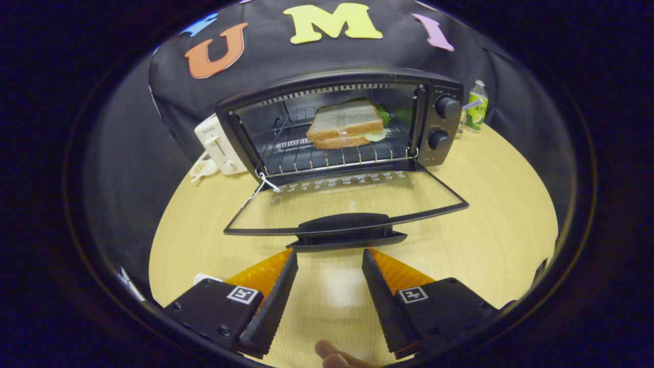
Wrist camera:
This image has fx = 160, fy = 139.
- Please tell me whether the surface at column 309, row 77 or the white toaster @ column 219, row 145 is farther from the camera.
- The white toaster @ column 219, row 145
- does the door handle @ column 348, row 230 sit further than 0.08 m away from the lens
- Yes
